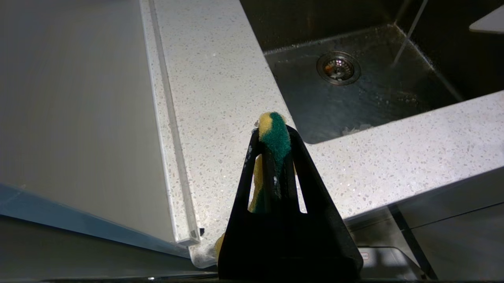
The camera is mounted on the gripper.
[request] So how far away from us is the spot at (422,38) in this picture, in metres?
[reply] about 0.713 m
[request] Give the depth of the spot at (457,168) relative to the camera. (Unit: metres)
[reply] about 0.315 m
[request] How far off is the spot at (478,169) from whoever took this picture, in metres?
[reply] about 0.313 m
